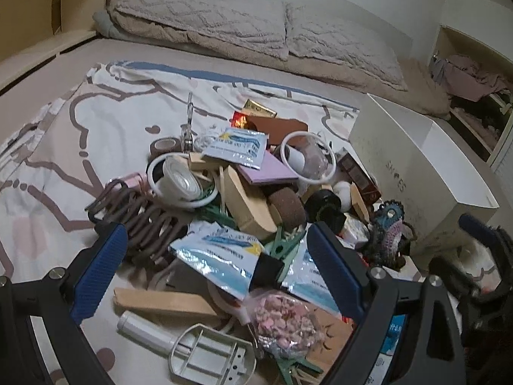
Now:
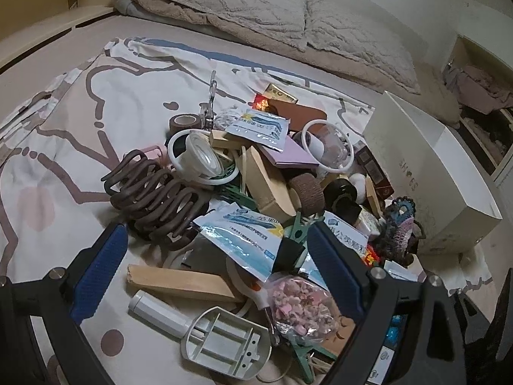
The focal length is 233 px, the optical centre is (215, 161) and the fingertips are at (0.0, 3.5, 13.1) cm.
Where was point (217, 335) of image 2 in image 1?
[202, 350]
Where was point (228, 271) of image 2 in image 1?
[209, 290]
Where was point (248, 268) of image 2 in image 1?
[225, 288]
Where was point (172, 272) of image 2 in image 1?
[155, 293]
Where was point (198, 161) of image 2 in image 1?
[174, 186]
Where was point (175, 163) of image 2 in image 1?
[155, 189]
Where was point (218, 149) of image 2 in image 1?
[197, 171]
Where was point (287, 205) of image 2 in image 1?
[267, 222]
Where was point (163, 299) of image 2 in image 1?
[149, 319]
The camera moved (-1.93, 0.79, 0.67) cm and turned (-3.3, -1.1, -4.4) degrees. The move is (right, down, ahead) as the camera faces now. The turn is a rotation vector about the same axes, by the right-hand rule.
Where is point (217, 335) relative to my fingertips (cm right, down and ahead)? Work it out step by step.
Match in image 1: (202, 350)
Lens distortion: too large to triangulate
Depth ≈ 13.4 cm
Right of the camera ≈ 0.1 cm
Down from the camera ≈ 12.6 cm
Offset = (right, down, depth) − fingertips = (0.1, 12.6, 13.4) − (0.0, 3.5, 13.1) = (0.1, 9.1, 0.3) cm
Would the fingertips close on that exact spot? no
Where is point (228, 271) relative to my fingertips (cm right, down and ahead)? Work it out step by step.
Match in image 1: (209, 290)
Lens distortion: too large to triangulate
Depth ≈ 16.6 cm
Right of the camera ≈ 1.0 cm
Down from the camera ≈ 8.6 cm
Offset = (right, down, depth) − fingertips = (1.0, 8.6, 16.6) − (0.0, 3.5, 13.1) = (1.0, 5.1, 3.5) cm
Would the fingertips close on that exact spot? no
